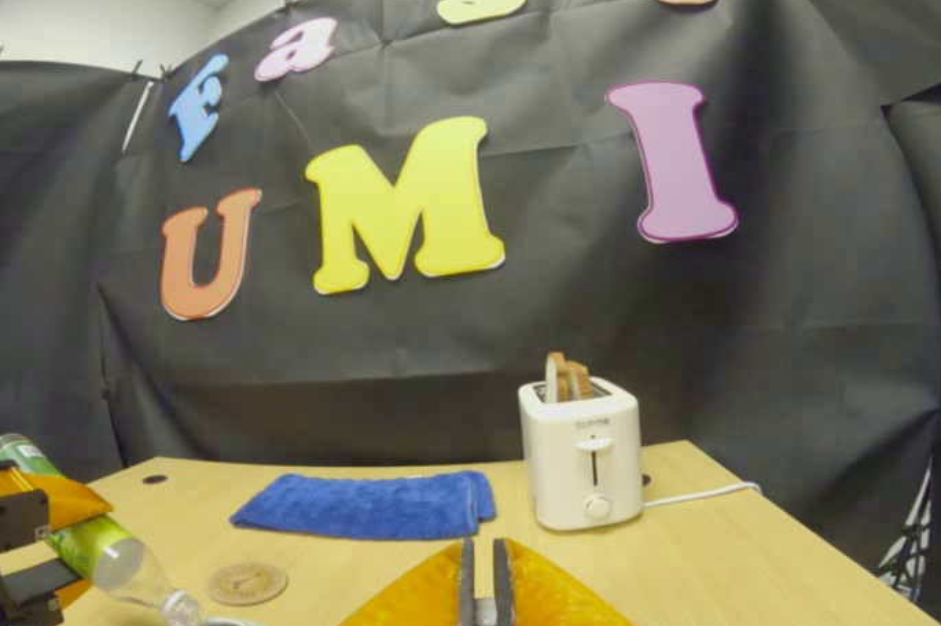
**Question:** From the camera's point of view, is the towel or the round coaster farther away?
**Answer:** The towel.

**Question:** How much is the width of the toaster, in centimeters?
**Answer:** 12.1 cm.

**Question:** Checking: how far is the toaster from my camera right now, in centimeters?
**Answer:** 42.9 cm.

